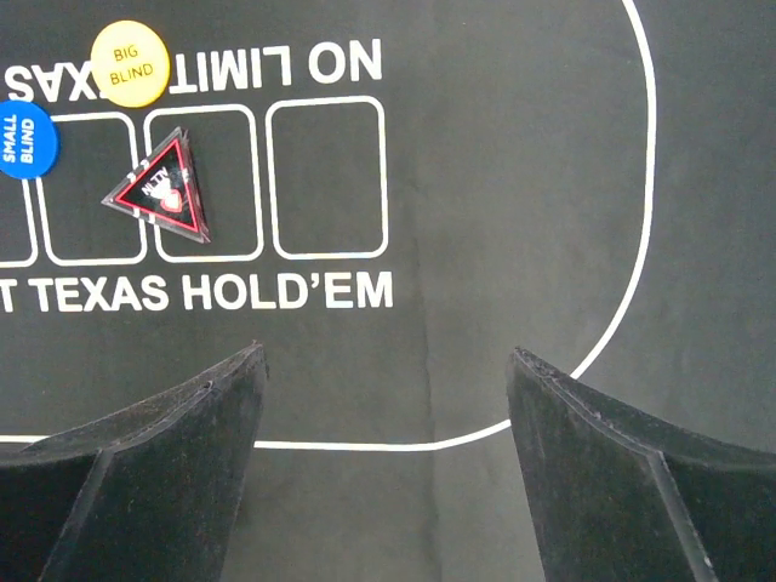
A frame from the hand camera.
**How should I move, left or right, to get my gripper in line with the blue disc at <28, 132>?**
left

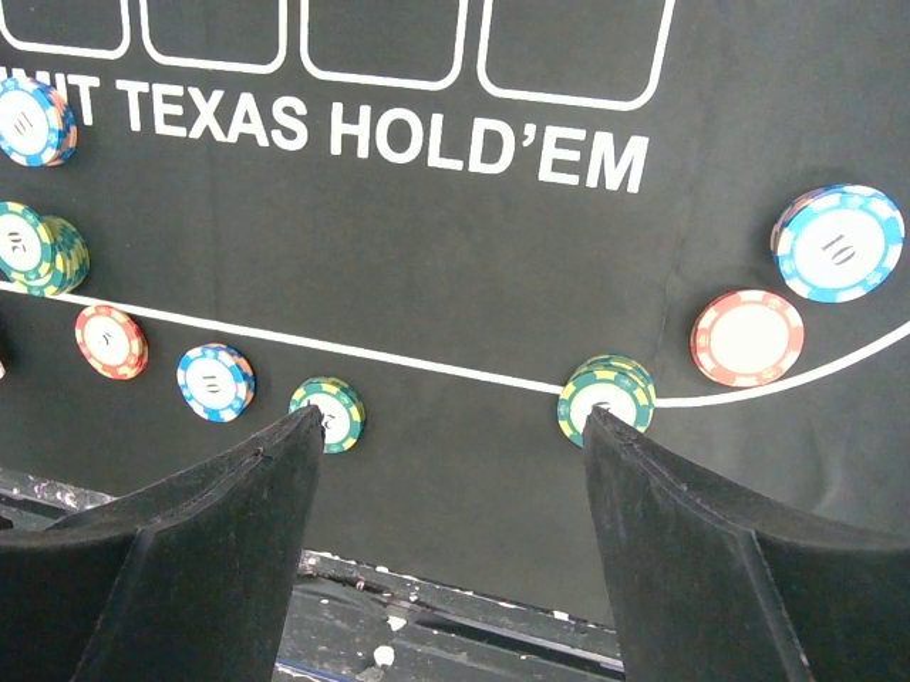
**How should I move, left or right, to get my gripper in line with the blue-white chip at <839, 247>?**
right

